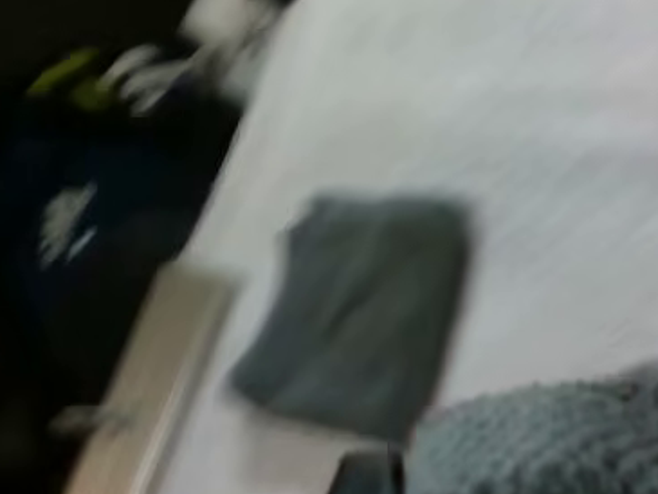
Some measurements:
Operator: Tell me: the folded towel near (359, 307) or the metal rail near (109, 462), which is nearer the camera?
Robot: The folded towel
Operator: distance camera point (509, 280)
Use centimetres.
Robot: 58.7 cm
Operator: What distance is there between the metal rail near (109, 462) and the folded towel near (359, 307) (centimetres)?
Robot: 28.1 cm
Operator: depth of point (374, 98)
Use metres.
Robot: 0.726 m
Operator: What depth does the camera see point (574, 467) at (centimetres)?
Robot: 9.7 cm
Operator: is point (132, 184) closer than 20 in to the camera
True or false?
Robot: False
